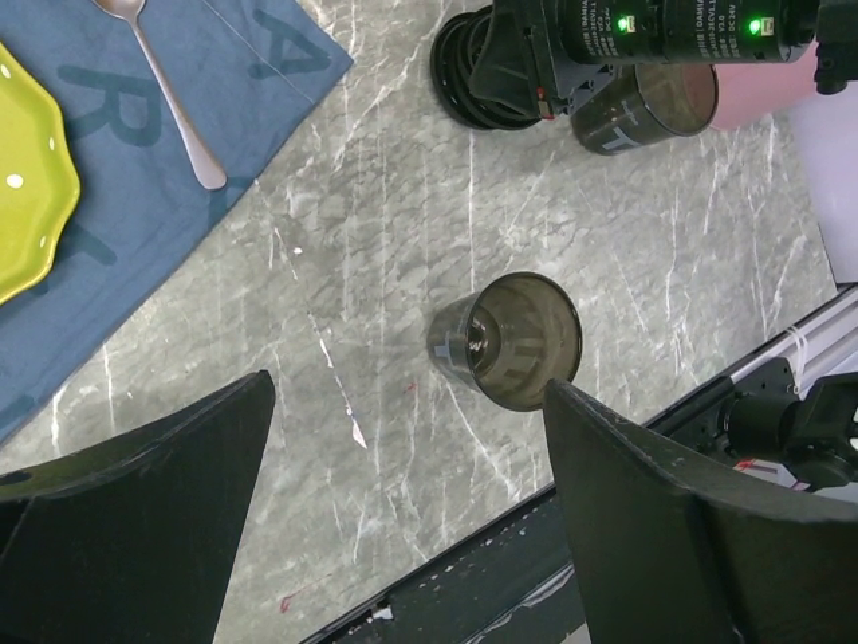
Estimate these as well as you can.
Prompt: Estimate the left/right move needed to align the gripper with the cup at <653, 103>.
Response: Best guess: 7 inches right.

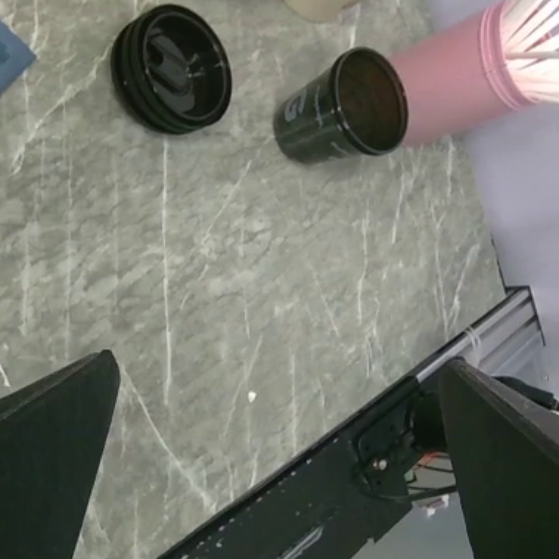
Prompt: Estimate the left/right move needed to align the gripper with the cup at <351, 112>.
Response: Best guess: 2 inches right.

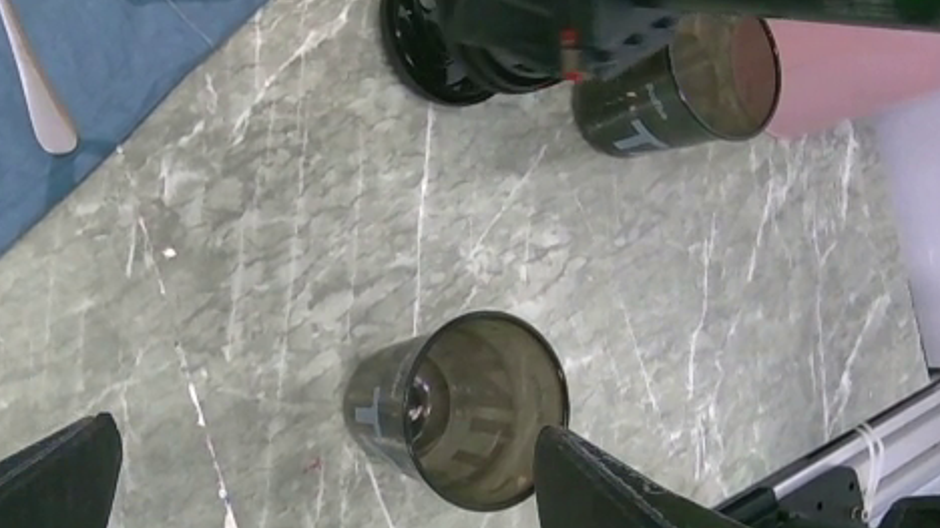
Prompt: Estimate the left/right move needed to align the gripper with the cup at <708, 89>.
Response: Best guess: 8 inches right.

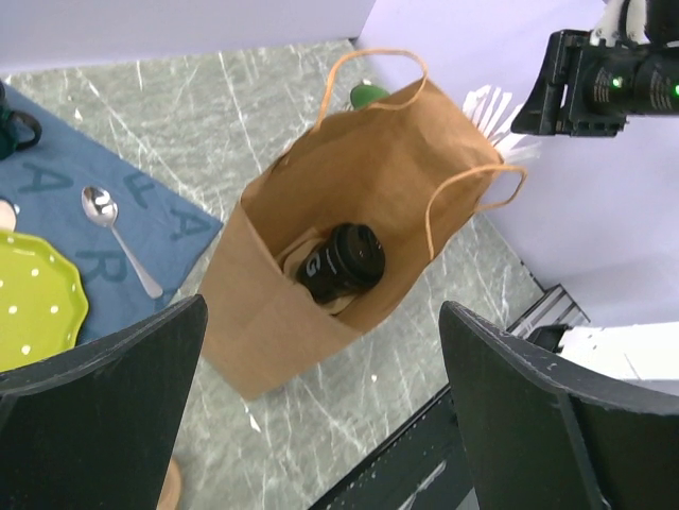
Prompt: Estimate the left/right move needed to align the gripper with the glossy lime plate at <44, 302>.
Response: Best guess: 13 inches left.

